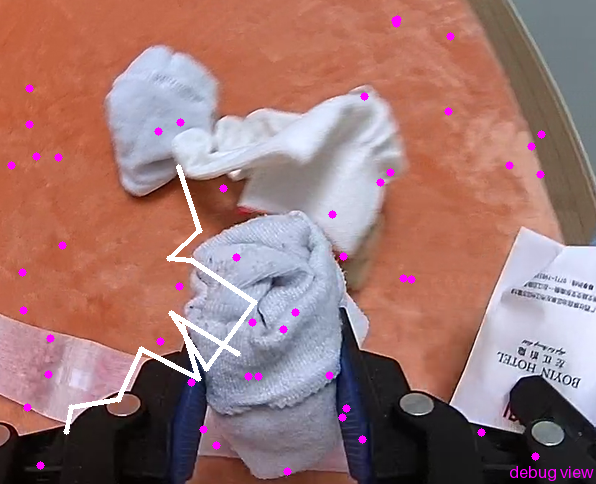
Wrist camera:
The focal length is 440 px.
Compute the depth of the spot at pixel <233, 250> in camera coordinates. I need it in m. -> 0.104 metres.
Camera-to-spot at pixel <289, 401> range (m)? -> 0.098 metres.
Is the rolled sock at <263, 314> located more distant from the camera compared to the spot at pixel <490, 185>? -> No.
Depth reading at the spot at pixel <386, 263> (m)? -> 0.244 metres.
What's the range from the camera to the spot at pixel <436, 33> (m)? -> 0.350 metres.
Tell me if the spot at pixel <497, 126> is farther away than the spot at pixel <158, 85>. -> Yes.
